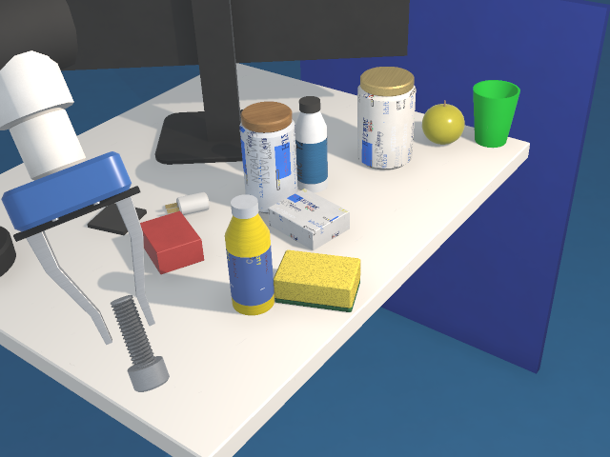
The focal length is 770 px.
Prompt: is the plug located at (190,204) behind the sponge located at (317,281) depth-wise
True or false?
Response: true

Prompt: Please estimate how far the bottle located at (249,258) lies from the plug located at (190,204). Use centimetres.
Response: 25.0

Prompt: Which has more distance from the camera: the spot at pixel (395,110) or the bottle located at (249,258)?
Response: spot at pixel (395,110)

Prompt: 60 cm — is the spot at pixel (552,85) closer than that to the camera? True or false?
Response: false

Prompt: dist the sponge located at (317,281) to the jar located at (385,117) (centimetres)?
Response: 33.2

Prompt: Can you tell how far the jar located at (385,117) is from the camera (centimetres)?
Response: 112.0

